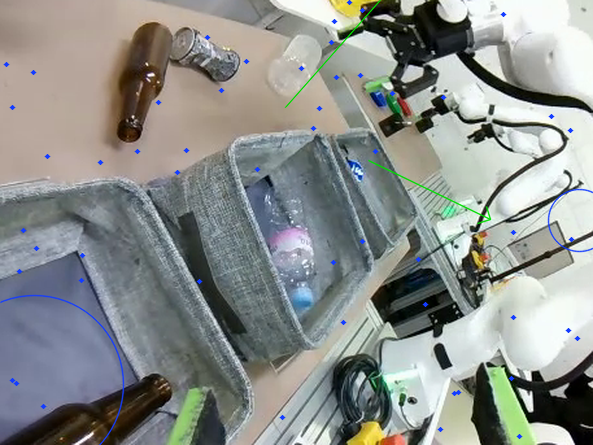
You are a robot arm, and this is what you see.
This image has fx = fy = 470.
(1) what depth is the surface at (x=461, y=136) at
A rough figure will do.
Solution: 312 cm
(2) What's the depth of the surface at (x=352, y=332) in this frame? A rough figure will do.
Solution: 99 cm
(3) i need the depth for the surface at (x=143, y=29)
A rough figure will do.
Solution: 54 cm
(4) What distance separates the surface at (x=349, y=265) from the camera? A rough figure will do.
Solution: 69 cm
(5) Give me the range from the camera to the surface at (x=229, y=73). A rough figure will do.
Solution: 70 cm
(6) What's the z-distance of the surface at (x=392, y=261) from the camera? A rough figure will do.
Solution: 97 cm
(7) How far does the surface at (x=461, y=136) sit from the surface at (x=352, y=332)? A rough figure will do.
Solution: 251 cm
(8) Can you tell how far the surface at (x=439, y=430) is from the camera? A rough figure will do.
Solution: 98 cm
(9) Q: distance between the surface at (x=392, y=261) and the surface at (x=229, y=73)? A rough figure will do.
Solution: 51 cm
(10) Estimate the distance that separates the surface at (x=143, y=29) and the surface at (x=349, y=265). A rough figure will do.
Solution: 44 cm
